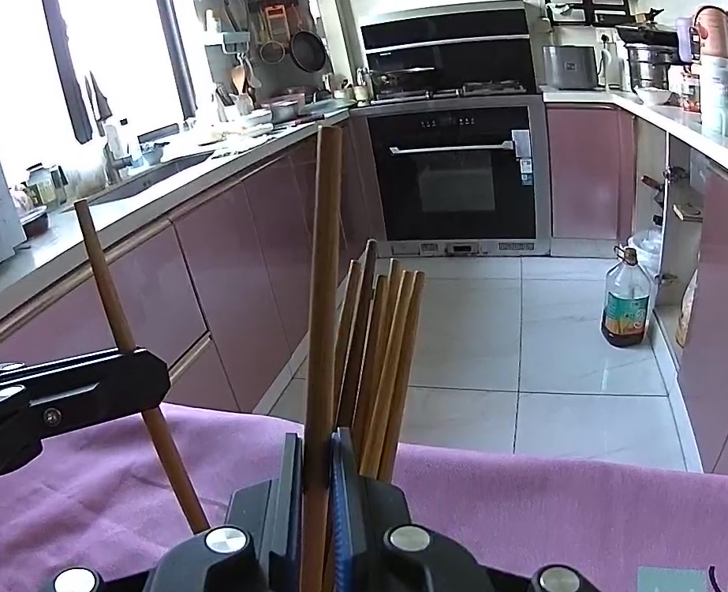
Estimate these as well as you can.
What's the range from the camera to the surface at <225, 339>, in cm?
127 cm
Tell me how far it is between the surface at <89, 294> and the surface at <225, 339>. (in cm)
50 cm
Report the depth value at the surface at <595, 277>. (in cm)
202 cm
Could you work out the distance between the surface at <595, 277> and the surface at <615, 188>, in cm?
43 cm
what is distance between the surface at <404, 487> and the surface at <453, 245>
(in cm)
215 cm
